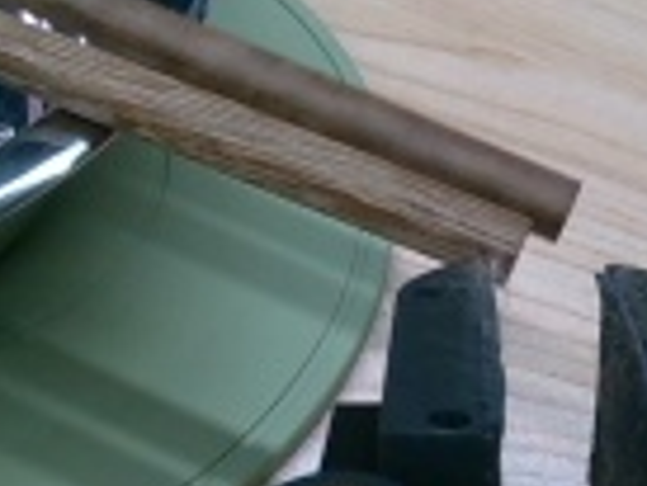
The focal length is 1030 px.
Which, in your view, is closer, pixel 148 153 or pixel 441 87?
pixel 148 153

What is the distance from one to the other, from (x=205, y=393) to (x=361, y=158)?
6.7cm

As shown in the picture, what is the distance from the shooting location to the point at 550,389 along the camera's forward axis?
16.3cm

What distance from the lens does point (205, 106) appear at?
0.116 meters

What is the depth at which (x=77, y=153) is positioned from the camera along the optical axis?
0.117m

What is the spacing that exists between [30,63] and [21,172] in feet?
0.046

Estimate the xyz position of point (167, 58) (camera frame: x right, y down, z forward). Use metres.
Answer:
(-0.018, -0.021, 0.125)

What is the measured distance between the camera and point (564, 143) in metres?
0.198

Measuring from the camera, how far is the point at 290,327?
0.526 ft

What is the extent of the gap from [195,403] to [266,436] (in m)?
0.011

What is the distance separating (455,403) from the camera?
78 millimetres

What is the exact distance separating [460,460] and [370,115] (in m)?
0.037

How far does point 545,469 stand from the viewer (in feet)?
0.505

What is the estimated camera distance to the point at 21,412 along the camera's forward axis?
0.149 metres

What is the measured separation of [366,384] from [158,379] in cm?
3.1

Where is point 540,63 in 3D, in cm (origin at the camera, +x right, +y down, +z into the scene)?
(4.5, -3.7, 21.2)

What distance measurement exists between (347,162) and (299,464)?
0.220ft

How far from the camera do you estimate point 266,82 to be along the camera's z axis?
0.120 metres

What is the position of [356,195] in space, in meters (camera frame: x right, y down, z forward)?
(0.003, -0.004, 0.096)
